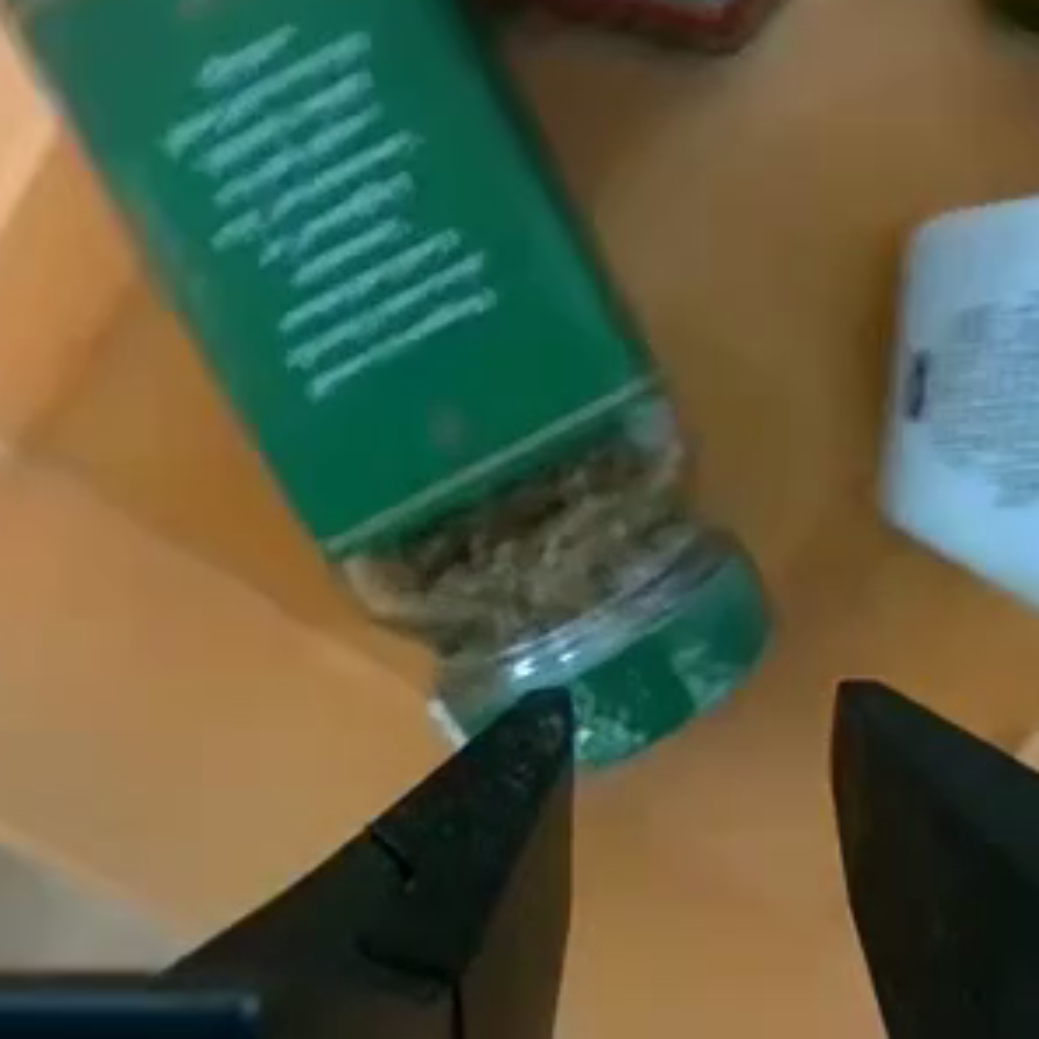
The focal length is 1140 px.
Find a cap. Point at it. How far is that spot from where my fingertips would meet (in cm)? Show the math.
Where the fingertips would meet: pixel (710, 730), depth ≈ 11.0 cm
Cap: pixel (645, 662), depth ≈ 12.6 cm
Ahead = object depth - fingertip depth = 12.6 - 11.0 = 1.6 cm
Right of the fingertips ≈ -0.6 cm
Down from the fingertips ≈ -0.5 cm
Distance = √(ahead² + right² + down²) = √(1.6² + (-0.6)² + (-0.5)²) = 1.8 cm
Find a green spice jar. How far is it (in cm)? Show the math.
Location: (250, 36)
Opposite edges: (217, 373), (553, 186)
Apparent size = √((553 - 217)² + (373 - 186)²) = 385 px
Real size ≈ 3.9 cm
Distance = focal length · real size / apparent size = 1140 · 3.9 / 385 = 11.5 cm
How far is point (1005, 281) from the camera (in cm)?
11.9
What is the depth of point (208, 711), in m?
0.168
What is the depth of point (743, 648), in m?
0.130
